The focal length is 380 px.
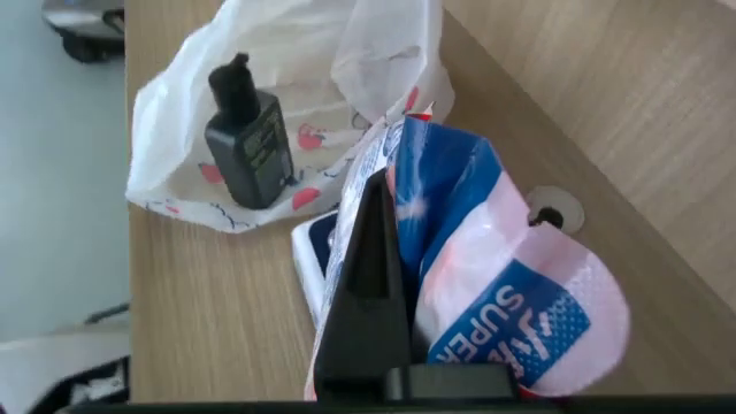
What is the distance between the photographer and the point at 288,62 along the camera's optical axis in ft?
1.467

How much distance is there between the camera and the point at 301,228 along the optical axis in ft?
0.954

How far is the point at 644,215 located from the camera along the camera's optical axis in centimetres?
36.1

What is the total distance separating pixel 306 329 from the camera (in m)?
0.298

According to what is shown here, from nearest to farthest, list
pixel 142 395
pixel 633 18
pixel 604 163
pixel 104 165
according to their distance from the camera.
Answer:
pixel 142 395
pixel 633 18
pixel 604 163
pixel 104 165

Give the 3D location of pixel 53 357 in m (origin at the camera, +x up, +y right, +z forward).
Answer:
(-0.278, -0.575, 0.686)

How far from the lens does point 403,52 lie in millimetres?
425

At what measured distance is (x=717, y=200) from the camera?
0.985 feet

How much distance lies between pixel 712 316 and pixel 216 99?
1.430ft

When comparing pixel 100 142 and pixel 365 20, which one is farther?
pixel 100 142

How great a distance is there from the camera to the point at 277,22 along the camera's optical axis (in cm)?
38.1

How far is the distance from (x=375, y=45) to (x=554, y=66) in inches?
7.93

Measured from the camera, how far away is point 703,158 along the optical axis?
0.992 feet

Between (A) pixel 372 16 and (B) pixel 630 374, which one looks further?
(A) pixel 372 16

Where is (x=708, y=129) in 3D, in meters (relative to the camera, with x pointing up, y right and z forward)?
(0.060, 0.267, 0.293)

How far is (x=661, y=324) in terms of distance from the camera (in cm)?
30.8

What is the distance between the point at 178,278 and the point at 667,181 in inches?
17.13

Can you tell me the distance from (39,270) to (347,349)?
1.424 metres

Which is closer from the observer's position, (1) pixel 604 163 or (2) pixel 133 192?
(2) pixel 133 192

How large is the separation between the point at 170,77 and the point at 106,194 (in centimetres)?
119.4

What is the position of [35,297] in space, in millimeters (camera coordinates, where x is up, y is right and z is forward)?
(-260, -942, 1060)

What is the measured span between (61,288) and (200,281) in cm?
107.9

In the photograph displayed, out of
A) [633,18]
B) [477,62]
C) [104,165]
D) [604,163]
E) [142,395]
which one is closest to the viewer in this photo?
[142,395]
